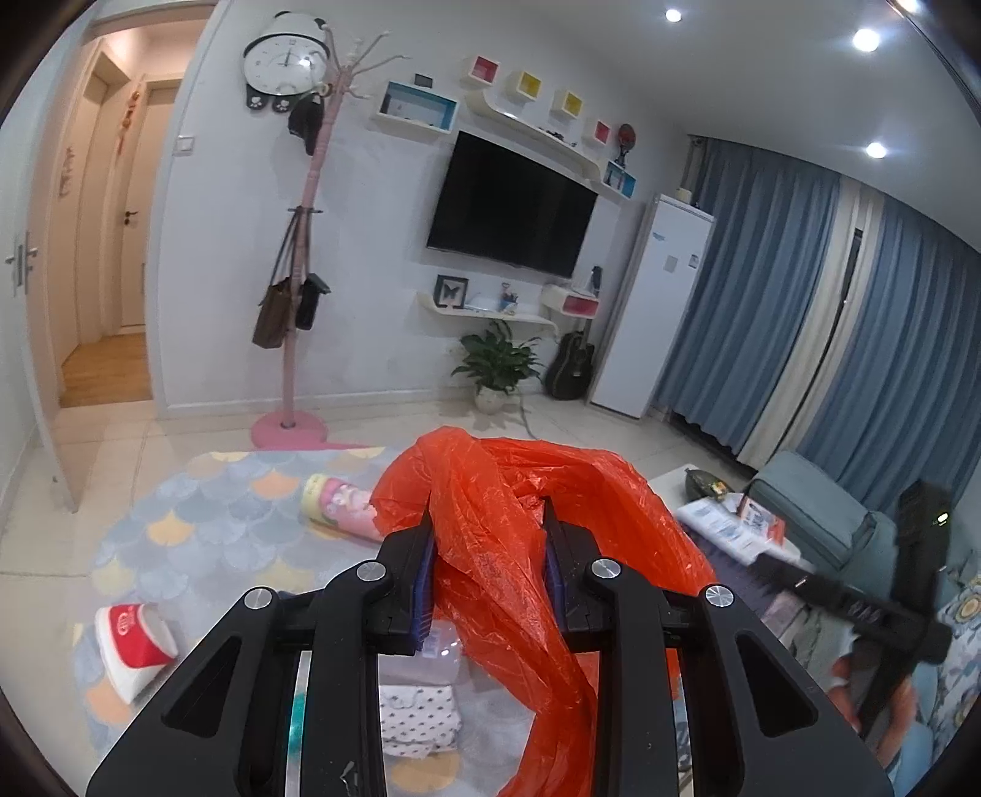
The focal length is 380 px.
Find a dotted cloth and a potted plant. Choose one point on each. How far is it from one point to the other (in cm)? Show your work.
Dotted cloth: pixel (420, 718), depth: about 21.7 cm
Potted plant: pixel (495, 363), depth: about 214.5 cm
Difference across the image: about 49.2 cm
Depth difference = 214.5 - 21.7 = 192.8 cm
Total distance = sqrt(difference across the image^2 + depth difference^2) = sqrt(49.2^2 + 192.8^2) = 199.0 cm
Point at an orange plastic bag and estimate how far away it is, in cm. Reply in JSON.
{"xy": [485, 491], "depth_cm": 10.7}
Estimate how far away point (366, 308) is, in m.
1.767
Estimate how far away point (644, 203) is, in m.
2.455
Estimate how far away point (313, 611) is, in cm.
6.7
